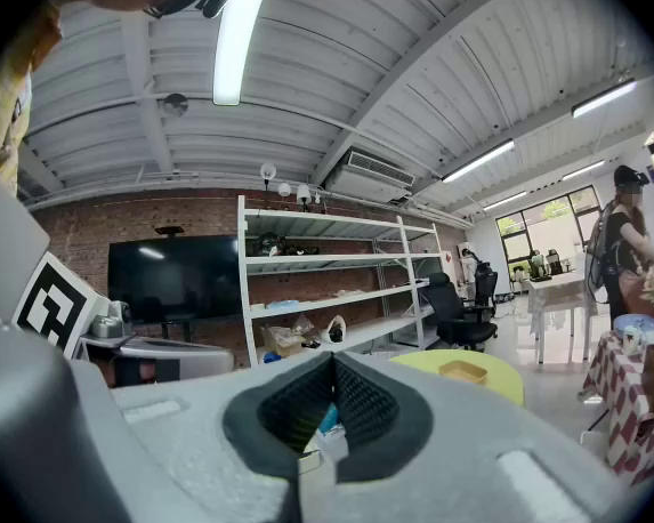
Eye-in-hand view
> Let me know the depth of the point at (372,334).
About 174 cm.
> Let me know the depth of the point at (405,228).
About 237 cm.
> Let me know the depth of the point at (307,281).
About 219 cm.
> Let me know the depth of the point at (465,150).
About 205 cm.
